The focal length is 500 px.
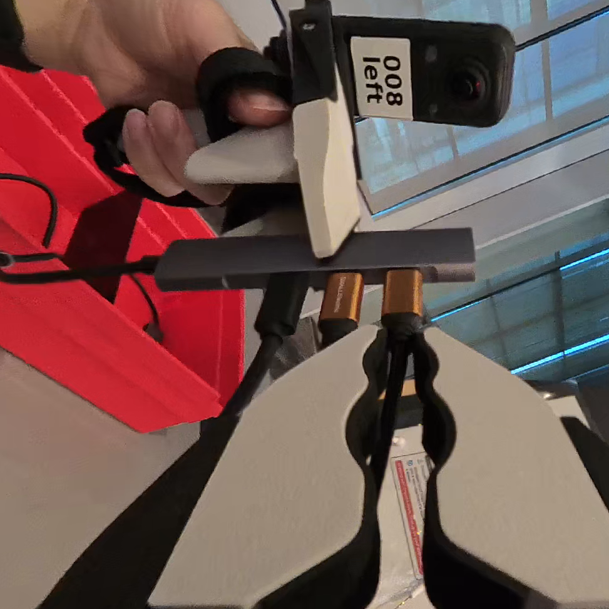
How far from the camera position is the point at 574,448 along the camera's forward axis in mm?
78

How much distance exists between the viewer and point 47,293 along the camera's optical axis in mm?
379

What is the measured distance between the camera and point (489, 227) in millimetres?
3471

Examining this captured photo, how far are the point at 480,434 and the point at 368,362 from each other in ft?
0.11

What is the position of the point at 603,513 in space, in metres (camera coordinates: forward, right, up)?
(0.065, 0.045, -0.031)

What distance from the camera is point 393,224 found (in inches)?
148.70

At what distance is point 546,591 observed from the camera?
5.6 cm

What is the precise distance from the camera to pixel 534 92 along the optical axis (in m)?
3.19

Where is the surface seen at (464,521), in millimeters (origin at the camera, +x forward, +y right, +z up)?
(68, 24, -32)

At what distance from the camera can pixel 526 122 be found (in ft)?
10.96

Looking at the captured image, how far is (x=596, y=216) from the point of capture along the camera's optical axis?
3.44m

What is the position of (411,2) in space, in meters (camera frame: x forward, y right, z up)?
(2.822, 0.615, 1.587)

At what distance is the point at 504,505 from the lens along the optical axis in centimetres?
6.9
